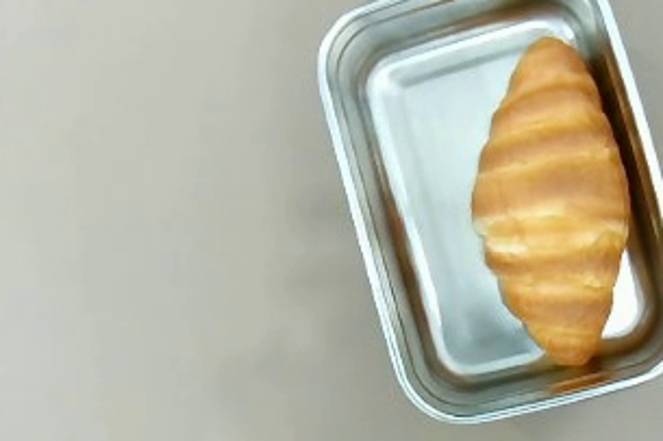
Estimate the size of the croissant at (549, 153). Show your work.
Real size ≈ 14.6 cm
Edges: (549, 40), (549, 359)
Apparent size = 359 - 40 = 319 px
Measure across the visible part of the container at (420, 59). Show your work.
Real size ≈ 12.8 cm
Edges: (358, 229), (652, 152)
Apparent size = √((652 - 358)² + (229 - 152)²) = 304 px
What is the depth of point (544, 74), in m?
0.333
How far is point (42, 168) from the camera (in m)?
0.429
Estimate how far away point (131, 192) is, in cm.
41.7
